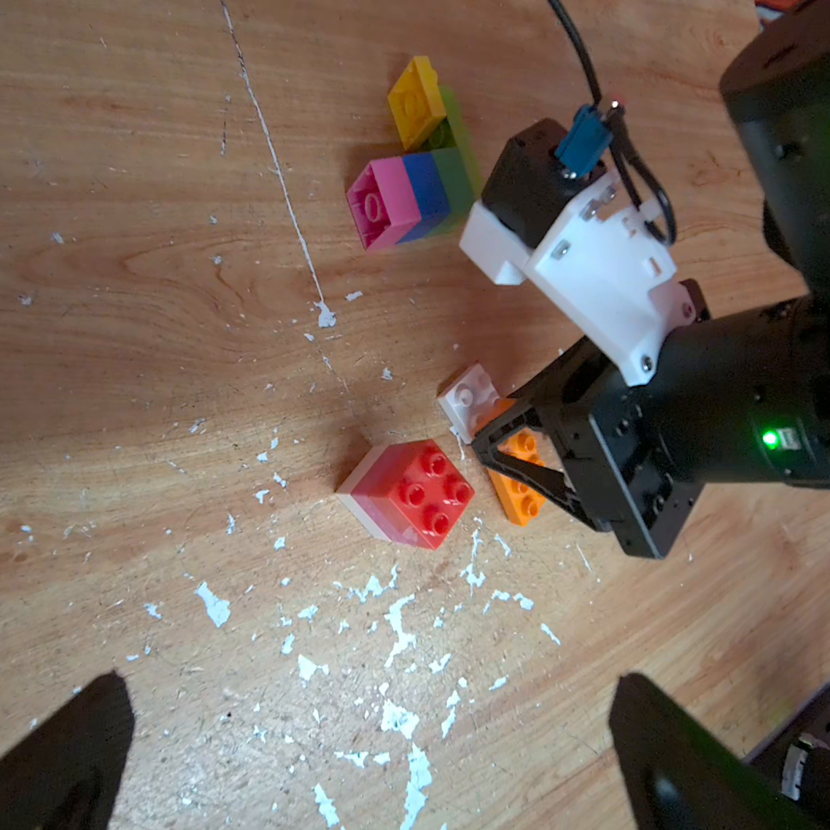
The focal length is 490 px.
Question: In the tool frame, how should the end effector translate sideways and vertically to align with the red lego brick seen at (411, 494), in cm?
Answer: You'd move 2 centimetres right and 3 centimetres down.

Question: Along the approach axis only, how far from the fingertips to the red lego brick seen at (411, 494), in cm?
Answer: Looks like 10 centimetres.

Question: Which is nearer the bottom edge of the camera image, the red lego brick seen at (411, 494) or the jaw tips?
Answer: The jaw tips are closer to the bottom edge than the red lego brick seen at (411, 494).

